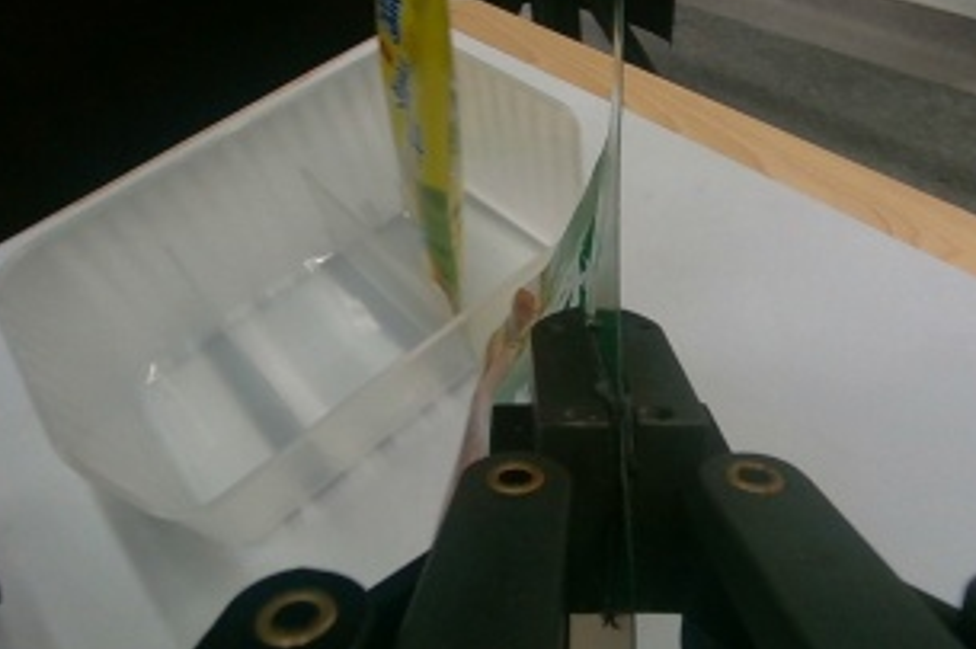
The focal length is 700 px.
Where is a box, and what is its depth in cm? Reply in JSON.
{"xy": [235, 337], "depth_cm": 36.9}
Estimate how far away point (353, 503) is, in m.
0.301
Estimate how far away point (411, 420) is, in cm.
32.2
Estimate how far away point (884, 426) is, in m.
0.290
